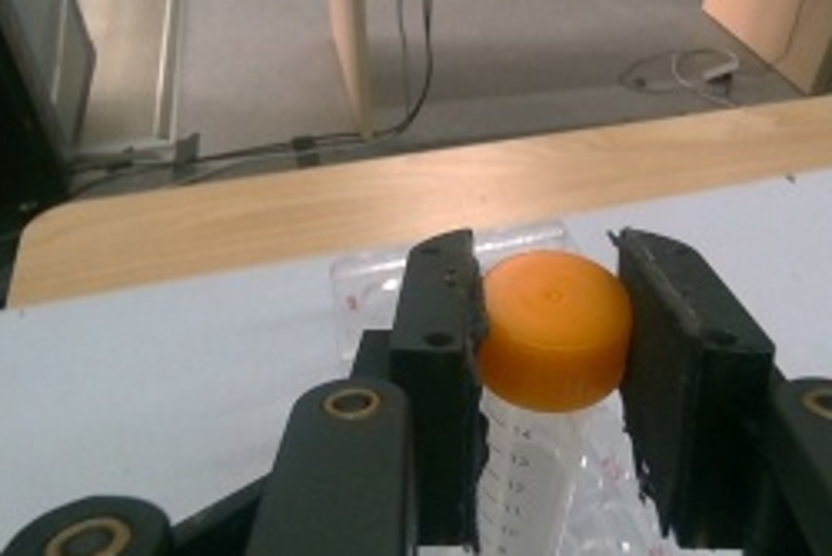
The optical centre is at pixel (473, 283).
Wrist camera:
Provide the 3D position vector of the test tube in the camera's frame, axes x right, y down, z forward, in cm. (1.0, 0.8, 8.9)
